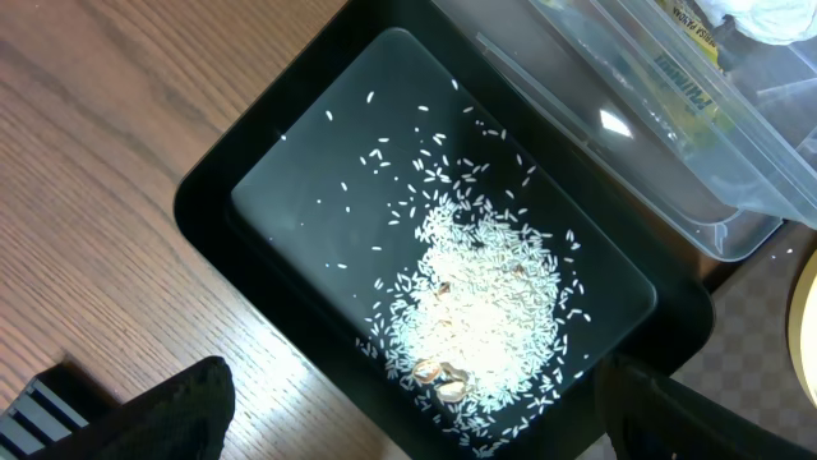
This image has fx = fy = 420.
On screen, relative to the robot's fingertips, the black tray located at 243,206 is higher.
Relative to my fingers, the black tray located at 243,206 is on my left.
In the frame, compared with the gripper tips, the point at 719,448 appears lower.
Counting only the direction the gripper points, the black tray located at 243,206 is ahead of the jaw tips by 7 inches.
